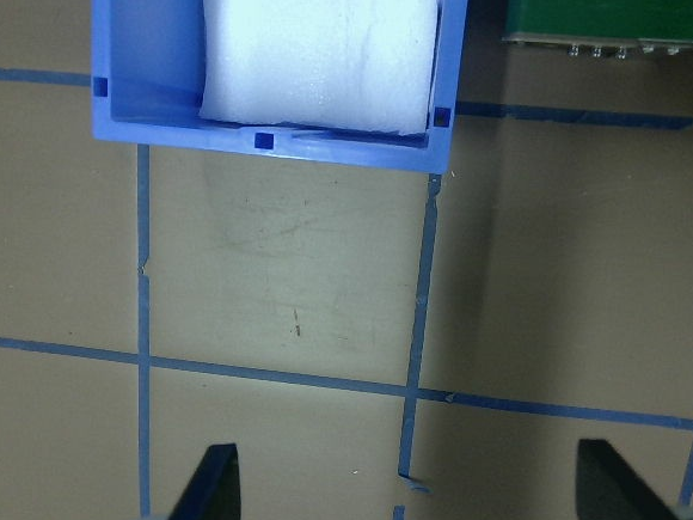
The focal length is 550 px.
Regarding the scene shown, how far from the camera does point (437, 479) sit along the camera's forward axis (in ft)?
1.597

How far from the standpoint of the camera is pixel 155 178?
1.501 feet

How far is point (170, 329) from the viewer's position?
487 mm

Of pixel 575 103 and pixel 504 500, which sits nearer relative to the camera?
pixel 575 103

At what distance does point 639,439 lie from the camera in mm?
455

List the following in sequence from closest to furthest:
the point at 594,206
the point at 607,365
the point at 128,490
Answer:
the point at 594,206, the point at 607,365, the point at 128,490

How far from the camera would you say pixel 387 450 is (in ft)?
1.596

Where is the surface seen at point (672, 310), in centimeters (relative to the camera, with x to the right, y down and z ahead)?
(25.6, 4.0, 42.7)

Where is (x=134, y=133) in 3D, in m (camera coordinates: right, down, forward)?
(-0.120, -0.072, 0.315)

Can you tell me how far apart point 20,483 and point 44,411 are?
0.087m

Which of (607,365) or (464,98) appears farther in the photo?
(607,365)

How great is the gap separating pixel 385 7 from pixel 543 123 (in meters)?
0.143

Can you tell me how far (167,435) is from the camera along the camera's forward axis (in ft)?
1.679

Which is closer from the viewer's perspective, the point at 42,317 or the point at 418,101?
the point at 418,101

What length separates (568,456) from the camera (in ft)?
1.531

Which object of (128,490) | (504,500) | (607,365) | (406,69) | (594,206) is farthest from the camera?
(128,490)

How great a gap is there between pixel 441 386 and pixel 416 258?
11.3 cm

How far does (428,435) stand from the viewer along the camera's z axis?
1.569 feet

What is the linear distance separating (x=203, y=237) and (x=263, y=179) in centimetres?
7.1

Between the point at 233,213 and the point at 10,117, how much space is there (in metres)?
0.202

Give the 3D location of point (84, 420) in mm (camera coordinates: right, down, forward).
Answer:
(-243, 148, 519)

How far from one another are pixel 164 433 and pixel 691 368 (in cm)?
45.5

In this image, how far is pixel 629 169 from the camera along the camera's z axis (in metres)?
0.408
